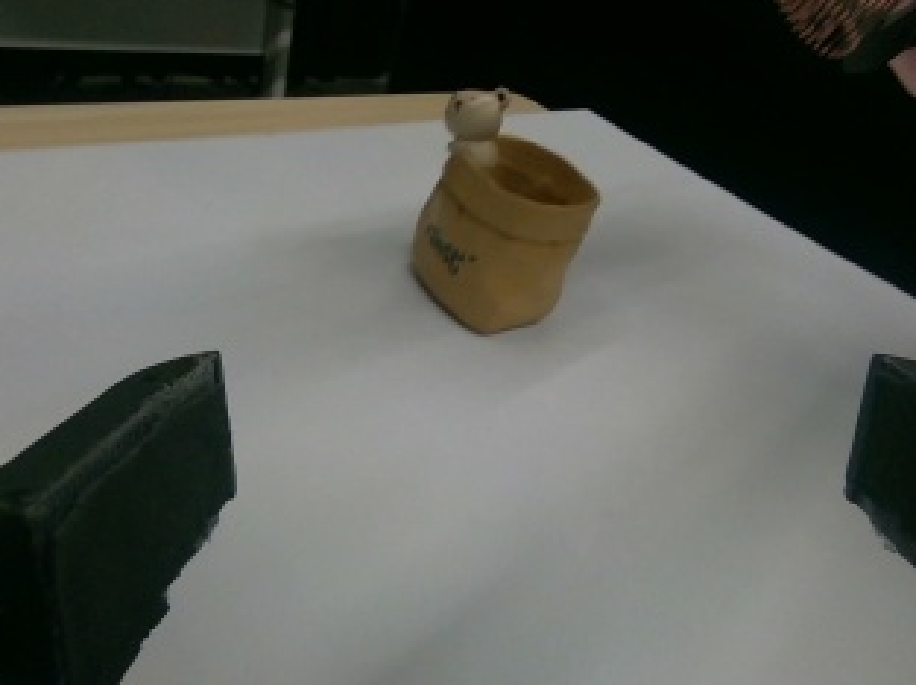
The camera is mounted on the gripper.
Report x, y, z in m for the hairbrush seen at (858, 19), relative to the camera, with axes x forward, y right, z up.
(0.244, 0.145, 0.122)
